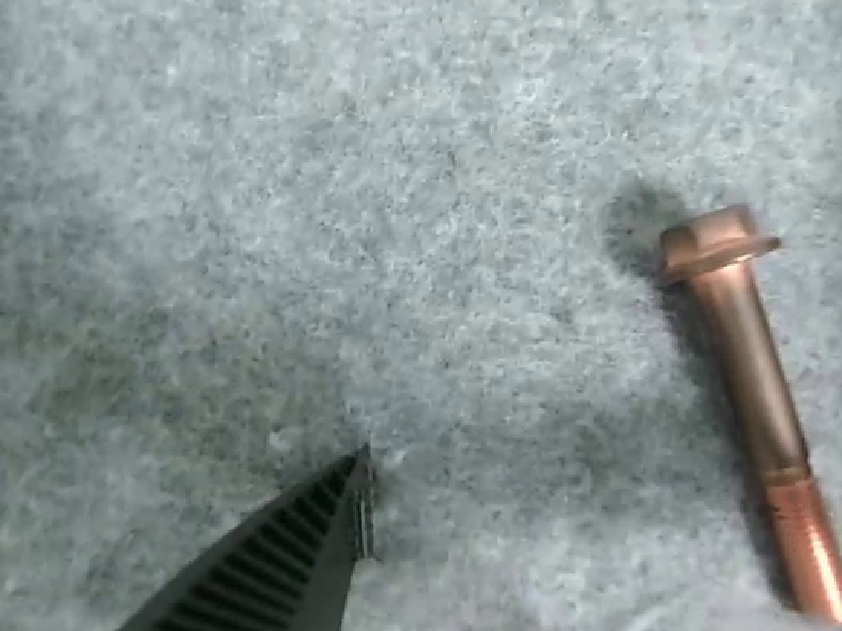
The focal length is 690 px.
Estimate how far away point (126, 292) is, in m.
0.11
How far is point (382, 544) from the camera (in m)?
0.11
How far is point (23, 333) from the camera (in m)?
0.10
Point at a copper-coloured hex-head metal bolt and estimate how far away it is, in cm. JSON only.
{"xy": [711, 248], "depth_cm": 9.9}
